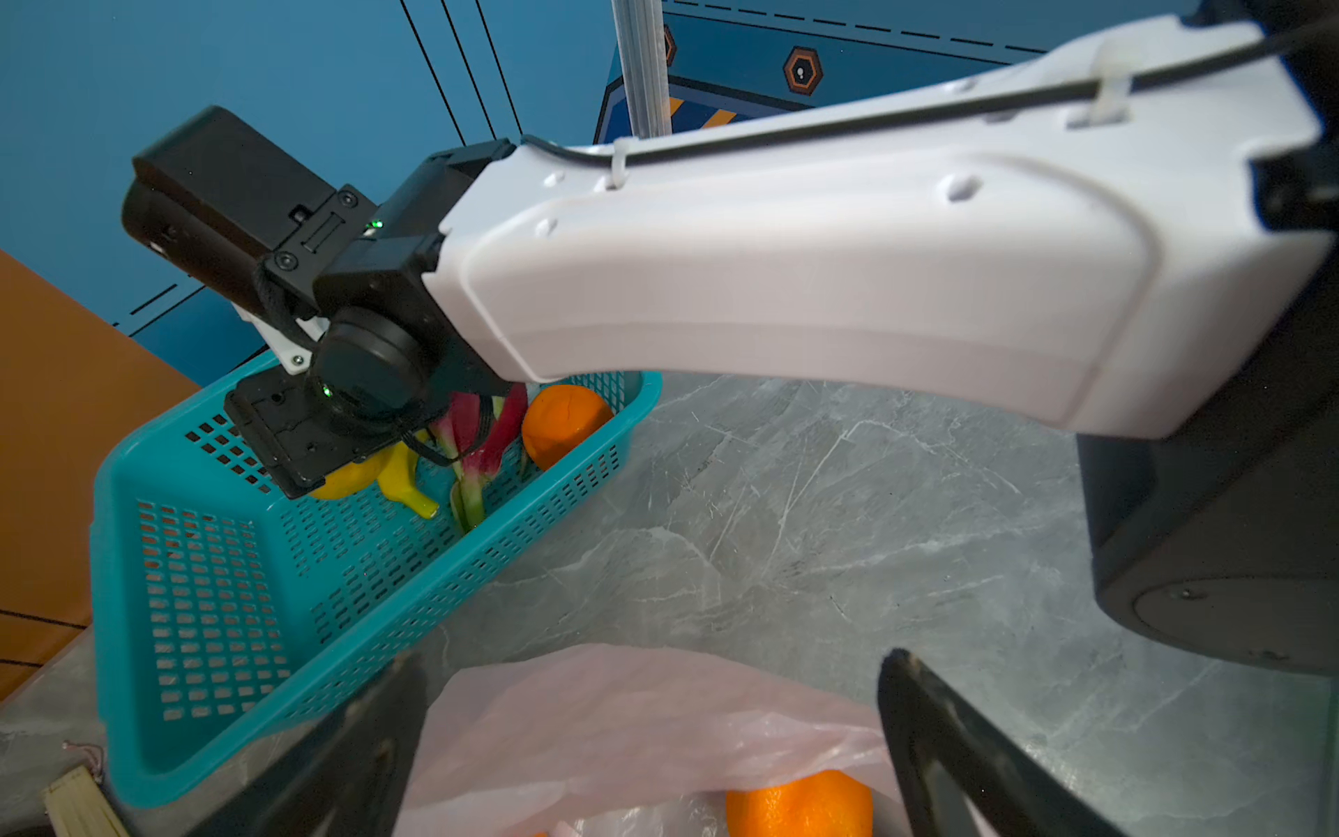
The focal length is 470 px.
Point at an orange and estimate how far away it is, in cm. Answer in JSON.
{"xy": [565, 427], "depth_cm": 35.2}
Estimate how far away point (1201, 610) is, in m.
0.097
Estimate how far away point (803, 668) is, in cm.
31.0
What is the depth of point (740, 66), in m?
0.555
